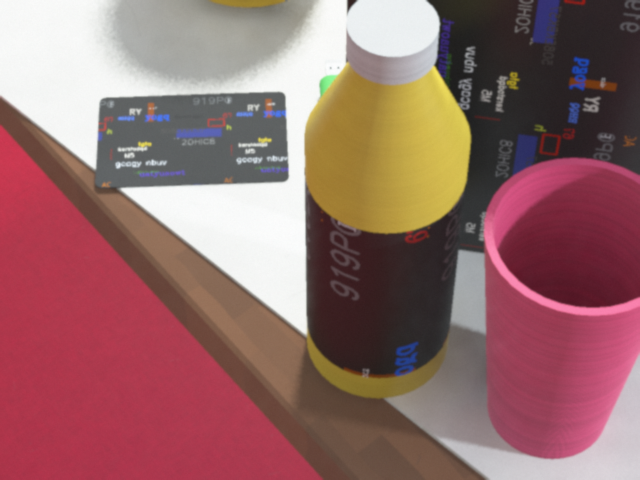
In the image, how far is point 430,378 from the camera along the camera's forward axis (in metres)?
0.645

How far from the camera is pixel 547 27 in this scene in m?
0.573

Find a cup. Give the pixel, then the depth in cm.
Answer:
[571, 262], 60.4 cm

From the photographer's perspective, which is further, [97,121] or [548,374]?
[97,121]

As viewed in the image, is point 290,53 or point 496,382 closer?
point 496,382

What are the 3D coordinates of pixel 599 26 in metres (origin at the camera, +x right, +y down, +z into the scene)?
(0.099, -0.076, 0.568)

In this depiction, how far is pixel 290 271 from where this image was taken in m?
0.678

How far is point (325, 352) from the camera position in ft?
2.068

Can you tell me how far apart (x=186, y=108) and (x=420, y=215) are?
8.42 inches

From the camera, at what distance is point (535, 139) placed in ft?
2.035

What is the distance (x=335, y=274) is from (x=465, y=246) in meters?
0.113

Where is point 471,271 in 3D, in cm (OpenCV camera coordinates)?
(6.4, 1.3, 67.8)

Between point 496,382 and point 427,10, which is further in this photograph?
point 496,382

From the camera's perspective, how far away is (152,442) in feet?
5.316

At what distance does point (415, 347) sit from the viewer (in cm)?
61.6

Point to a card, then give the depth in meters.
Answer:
(192, 140), 0.722 meters

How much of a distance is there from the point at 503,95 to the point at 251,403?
107.7 centimetres

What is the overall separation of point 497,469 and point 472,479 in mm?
10

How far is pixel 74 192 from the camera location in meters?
0.724
